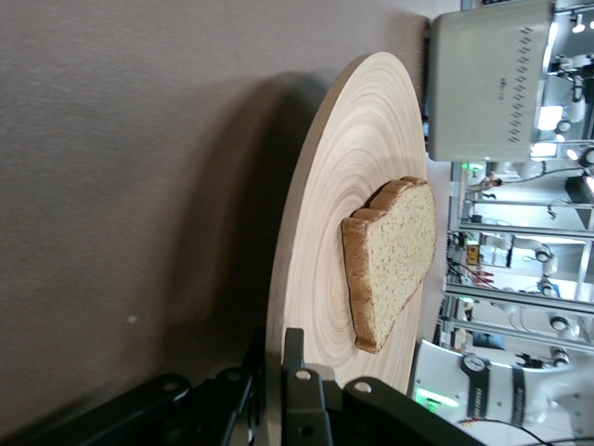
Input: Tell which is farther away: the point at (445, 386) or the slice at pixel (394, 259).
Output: Of the point at (445, 386) and the slice at pixel (394, 259), the more distant from the viewpoint is the point at (445, 386).
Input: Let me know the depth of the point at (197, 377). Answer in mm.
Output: The camera sees the point at (197, 377) at a depth of 153 millimeters.
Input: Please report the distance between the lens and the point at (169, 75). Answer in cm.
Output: The point at (169, 75) appears at a camera distance of 12.7 centimeters.
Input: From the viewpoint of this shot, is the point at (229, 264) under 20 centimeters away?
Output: yep
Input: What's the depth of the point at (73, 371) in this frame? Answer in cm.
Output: The camera is separated from the point at (73, 371) by 10.4 centimeters.
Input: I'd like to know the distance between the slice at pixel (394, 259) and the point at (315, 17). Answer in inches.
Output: A straight line from the slice at pixel (394, 259) to the point at (315, 17) would be 7.2 inches long.
